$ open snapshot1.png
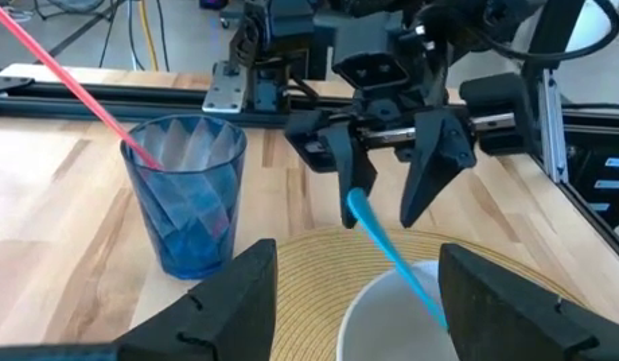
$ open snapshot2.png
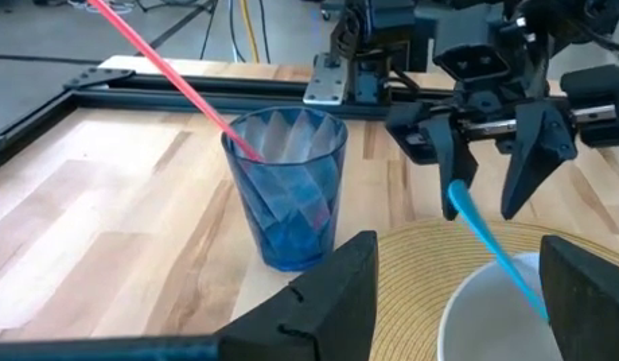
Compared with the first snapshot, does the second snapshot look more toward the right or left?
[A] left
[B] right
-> A
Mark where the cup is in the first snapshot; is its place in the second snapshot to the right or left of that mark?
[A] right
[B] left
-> A
